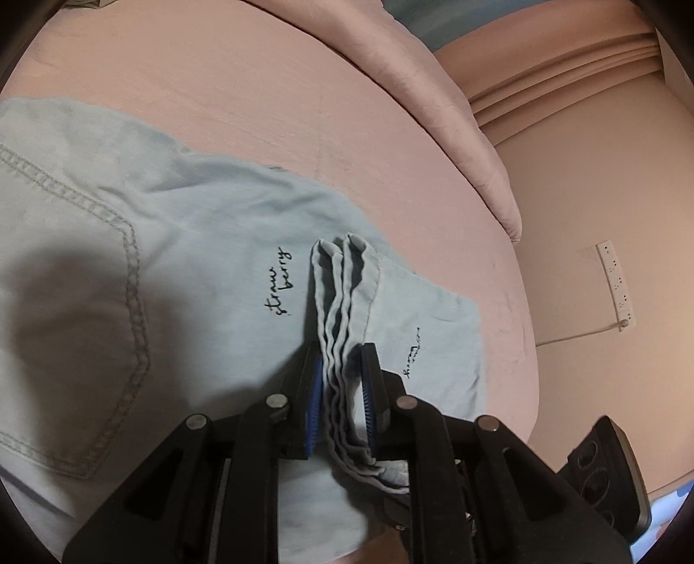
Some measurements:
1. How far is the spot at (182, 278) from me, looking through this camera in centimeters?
9.6
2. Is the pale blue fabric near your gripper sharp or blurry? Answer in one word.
Sharp
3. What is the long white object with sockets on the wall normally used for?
Plugging in electrical devices.
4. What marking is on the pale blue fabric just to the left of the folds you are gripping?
The word "strawberry" is written there in dark cursive-style lettering, split over two lines.
